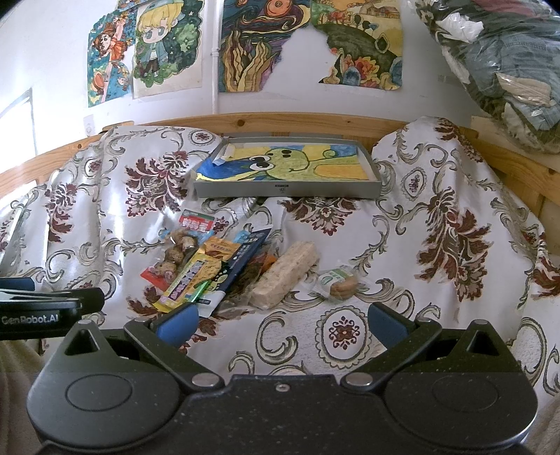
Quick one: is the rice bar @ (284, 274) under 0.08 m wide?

yes

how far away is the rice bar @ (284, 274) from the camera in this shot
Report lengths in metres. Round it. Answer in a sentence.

It's about 0.33 m away.

